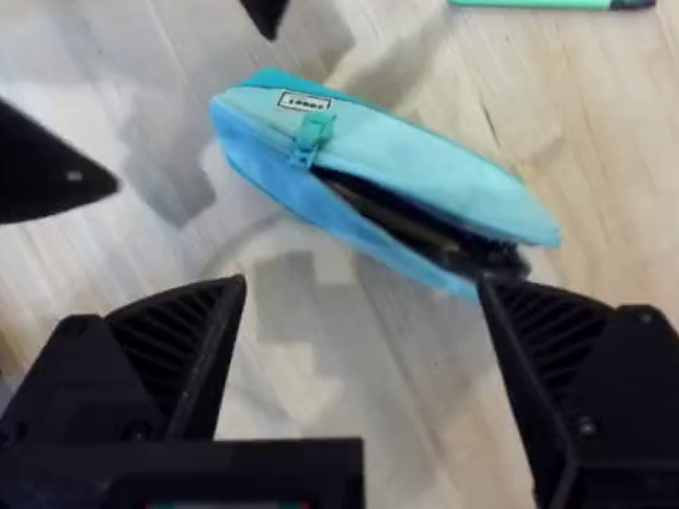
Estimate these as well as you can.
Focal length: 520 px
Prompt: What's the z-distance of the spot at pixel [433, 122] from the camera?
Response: The camera is separated from the spot at pixel [433, 122] by 370 millimetres.

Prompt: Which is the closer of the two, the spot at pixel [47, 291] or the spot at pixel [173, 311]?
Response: The spot at pixel [47, 291] and the spot at pixel [173, 311] differ in depth, and the closer of them is the spot at pixel [173, 311].

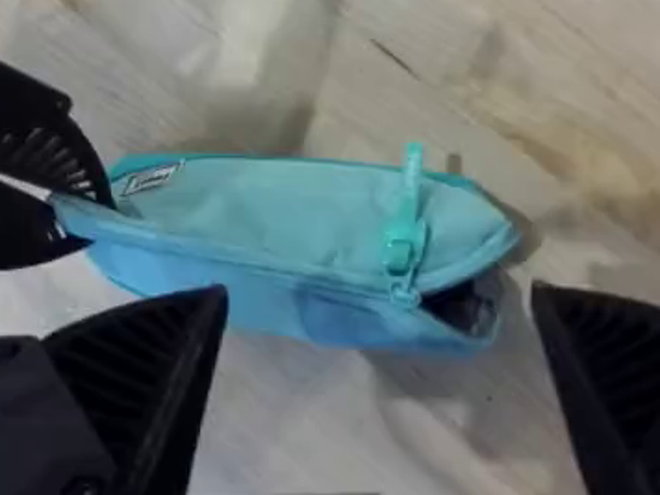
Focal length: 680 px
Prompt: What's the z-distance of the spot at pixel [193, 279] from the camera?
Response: The camera is separated from the spot at pixel [193, 279] by 306 millimetres.

